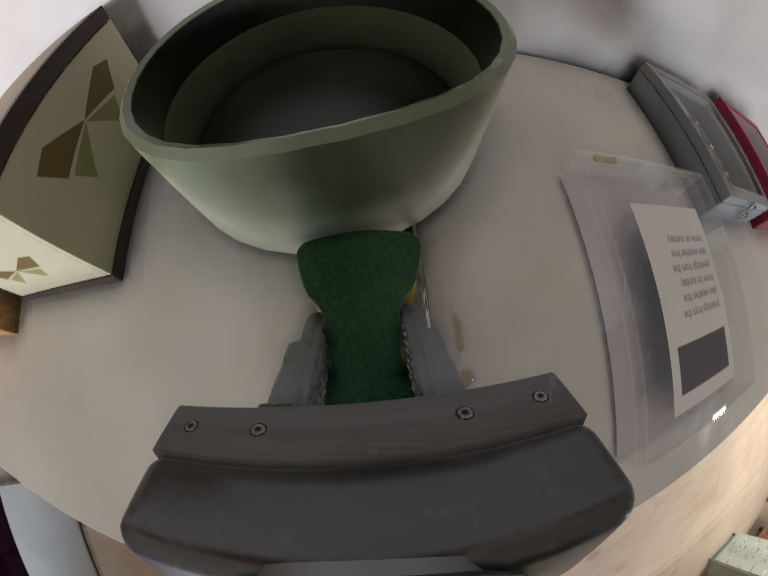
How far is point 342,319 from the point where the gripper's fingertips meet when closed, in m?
0.023

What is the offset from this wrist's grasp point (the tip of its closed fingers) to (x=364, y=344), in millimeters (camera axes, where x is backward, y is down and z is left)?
(24, 7, -1)

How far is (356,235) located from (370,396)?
79 mm

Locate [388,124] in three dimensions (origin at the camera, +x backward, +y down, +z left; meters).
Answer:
(-0.090, -0.054, -0.001)

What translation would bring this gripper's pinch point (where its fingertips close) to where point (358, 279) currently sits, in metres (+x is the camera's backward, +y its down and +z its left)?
(0.015, -0.024, 0.002)

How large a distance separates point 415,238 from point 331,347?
6.8 centimetres

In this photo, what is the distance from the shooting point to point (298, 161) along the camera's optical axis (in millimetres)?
94

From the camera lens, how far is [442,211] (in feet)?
0.637

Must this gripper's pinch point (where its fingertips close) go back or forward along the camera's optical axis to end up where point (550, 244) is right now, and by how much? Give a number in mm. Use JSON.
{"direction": "forward", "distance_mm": 27}

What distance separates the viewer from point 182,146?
8.9 cm

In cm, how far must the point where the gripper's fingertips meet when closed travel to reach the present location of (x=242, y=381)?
8.3

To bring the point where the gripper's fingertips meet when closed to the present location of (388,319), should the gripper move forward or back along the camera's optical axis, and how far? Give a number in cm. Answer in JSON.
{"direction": "back", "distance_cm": 2.0}

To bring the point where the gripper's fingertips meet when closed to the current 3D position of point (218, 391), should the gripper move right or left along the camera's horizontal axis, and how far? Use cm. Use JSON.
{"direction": "left", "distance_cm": 9.1}

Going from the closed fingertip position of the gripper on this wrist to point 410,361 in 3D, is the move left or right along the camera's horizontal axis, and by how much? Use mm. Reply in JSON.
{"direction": "right", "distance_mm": 21}

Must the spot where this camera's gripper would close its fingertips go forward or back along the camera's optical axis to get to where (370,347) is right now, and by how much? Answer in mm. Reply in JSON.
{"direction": "back", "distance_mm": 24}

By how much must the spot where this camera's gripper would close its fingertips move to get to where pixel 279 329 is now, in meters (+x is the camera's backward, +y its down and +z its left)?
(-0.010, 0.005, 0.052)

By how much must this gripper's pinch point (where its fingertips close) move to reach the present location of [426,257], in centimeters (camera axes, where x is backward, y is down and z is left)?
(-2.3, -3.8, -3.6)

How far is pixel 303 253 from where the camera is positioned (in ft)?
0.498

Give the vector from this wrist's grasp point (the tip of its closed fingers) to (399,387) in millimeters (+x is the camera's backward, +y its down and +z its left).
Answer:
(28, 26, -17)

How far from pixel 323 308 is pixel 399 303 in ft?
0.120
